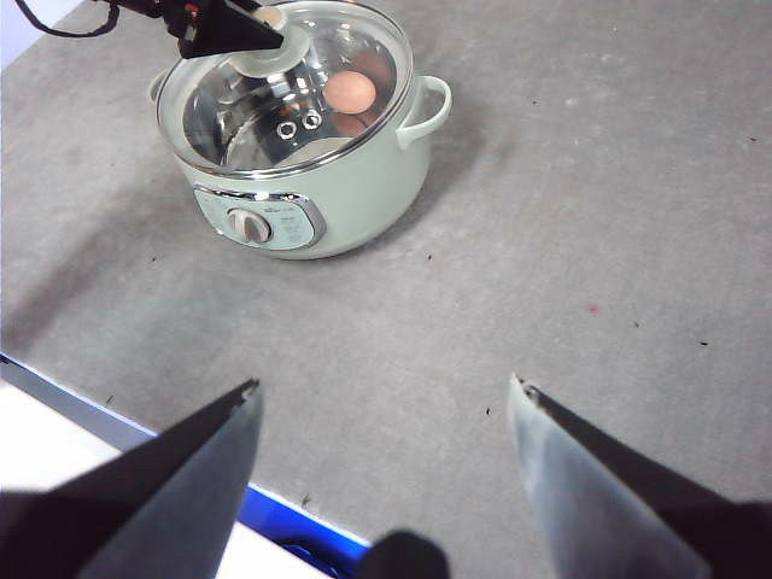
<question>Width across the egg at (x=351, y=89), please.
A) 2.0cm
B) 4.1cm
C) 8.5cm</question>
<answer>B) 4.1cm</answer>
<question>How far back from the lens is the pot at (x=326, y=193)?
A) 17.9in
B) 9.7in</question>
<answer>A) 17.9in</answer>
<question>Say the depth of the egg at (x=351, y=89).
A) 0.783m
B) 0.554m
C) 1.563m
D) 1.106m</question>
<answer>B) 0.554m</answer>
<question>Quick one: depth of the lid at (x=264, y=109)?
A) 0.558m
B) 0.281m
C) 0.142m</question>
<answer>A) 0.558m</answer>
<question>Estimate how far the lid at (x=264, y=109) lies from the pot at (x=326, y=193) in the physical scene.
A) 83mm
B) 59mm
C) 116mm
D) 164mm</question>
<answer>D) 164mm</answer>
